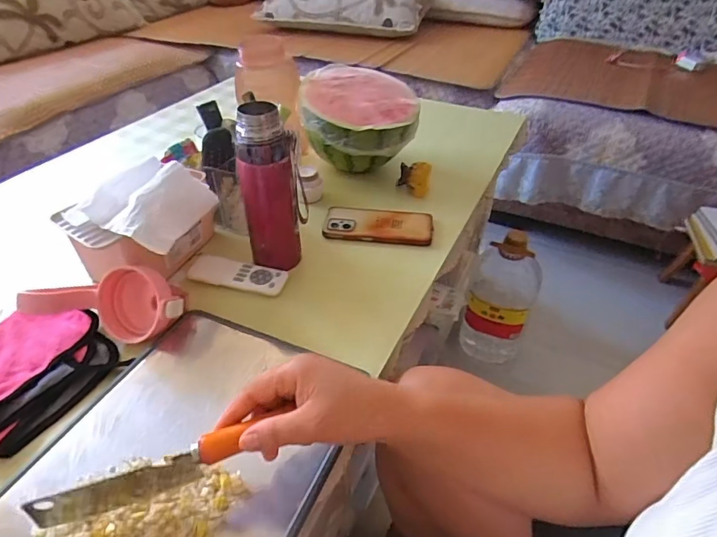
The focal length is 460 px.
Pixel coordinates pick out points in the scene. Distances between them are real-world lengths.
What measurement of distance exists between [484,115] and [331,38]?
2.930 ft

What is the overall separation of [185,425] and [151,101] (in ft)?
4.321

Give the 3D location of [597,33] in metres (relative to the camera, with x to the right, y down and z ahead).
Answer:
(0.862, -0.849, 1.648)

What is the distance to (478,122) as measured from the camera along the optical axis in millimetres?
999

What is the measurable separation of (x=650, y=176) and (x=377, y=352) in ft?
3.393

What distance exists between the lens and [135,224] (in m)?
0.493

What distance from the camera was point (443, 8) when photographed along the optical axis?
1788 mm

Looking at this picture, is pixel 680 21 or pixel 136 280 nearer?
pixel 136 280

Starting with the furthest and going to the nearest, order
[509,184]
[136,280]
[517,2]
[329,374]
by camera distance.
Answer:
[517,2] → [509,184] → [136,280] → [329,374]

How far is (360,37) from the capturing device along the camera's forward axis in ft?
5.561

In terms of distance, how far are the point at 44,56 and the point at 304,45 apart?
0.846 meters

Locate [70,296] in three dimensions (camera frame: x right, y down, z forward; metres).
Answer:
(-0.319, 0.031, 0.504)

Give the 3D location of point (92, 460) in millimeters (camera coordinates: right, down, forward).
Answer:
(-237, 171, 407)

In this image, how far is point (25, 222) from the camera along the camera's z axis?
2.340 ft

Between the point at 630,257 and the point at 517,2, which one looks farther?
the point at 517,2

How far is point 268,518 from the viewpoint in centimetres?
42.1

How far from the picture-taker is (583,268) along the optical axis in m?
1.440

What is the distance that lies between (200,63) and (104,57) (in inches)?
11.93

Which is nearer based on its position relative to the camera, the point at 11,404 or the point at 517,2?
the point at 11,404

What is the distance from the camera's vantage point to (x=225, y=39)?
5.973 ft

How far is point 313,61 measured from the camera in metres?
1.428

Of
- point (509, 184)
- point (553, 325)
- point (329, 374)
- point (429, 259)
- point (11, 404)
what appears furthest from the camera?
point (553, 325)

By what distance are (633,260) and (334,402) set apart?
1.384 meters
